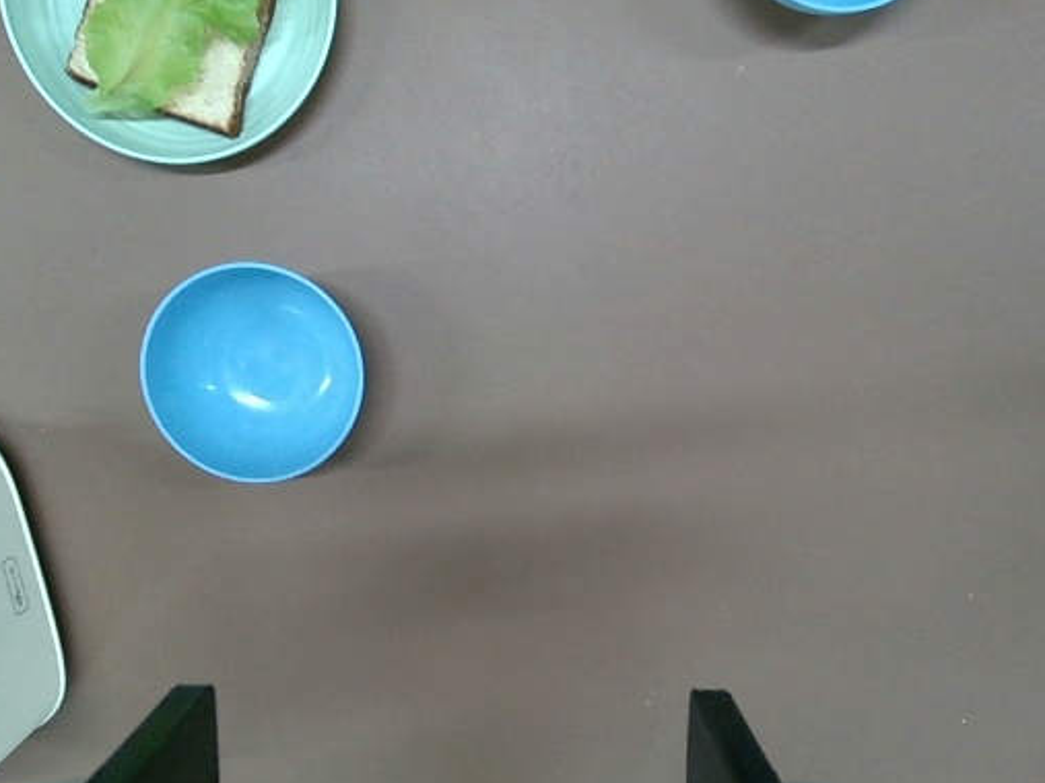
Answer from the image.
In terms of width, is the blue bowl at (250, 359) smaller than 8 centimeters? nope
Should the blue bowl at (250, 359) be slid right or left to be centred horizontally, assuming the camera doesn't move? right
